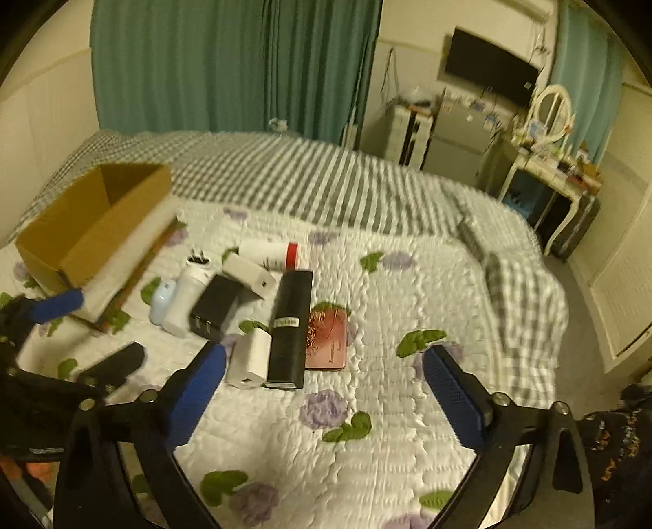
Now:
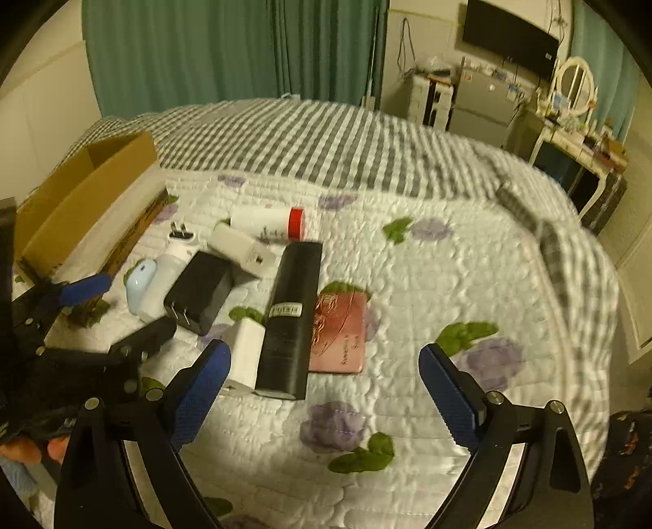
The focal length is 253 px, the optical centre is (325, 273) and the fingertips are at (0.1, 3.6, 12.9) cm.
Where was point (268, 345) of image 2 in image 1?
[274, 349]
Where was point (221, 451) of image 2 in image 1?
[238, 431]
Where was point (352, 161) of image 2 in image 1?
[337, 202]
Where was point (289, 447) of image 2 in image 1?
[291, 426]
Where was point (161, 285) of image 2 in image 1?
[185, 301]
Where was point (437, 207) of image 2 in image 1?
[405, 242]
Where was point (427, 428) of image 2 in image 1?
[395, 406]
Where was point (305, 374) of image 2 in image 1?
[302, 370]
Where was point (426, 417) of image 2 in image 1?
[394, 397]
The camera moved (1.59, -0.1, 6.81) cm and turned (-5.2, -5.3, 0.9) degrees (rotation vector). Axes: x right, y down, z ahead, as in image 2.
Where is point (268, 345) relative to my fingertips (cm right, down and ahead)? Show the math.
In image 1: (274, 349)
Lens distortion: small
With the camera's turn undone = (274, 349) rotated by (5.2, 5.3, -0.9) degrees = (300, 324)
Shift in x = 300 - 268 = 32 px
Pixels from centre = 300 - 325 = -25 px
Depth = (focal length × move right - pixels from centre × move ahead) / shift = (253 × 1.59 - (-25) × 6.81) / 32 = (402.27 - (-170.25)) / 32 = 572.52 / 32 = 17.9 cm
Right of the camera ≈ -4.2 cm
Down from the camera ≈ 5.4 cm
Offset = (right, down, depth) - fingertips = (-4.2, 5.4, 17.9) - (0.1, 3.6, 12.9) = (-4.3, 1.8, 5.0) cm
Between the fingers? no
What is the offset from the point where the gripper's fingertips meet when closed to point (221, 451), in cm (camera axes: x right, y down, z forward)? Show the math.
In image 1: (238, 431)
Lens distortion: too large to triangulate
Depth ≈ 13.5 cm
Right of the camera ≈ -7.5 cm
Down from the camera ≈ 12.7 cm
Offset = (right, down, depth) - fingertips = (-7.5, 12.7, 13.5) - (0.1, 3.6, 12.9) = (-7.6, 9.1, 0.6) cm
Between the fingers? no
